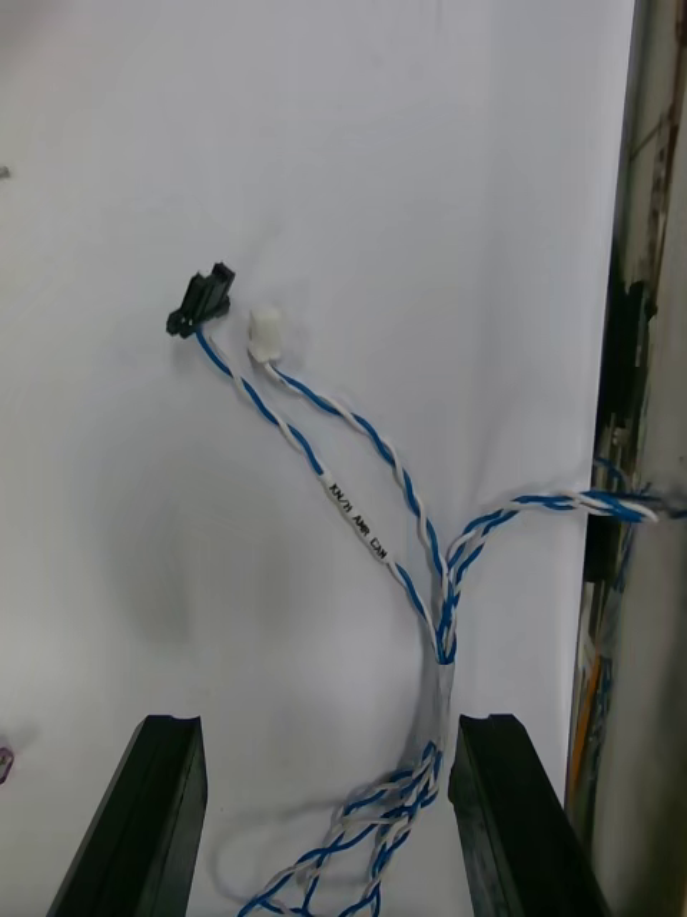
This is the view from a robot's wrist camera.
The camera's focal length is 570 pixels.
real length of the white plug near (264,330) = 1 centimeter
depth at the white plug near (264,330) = 11 centimeters
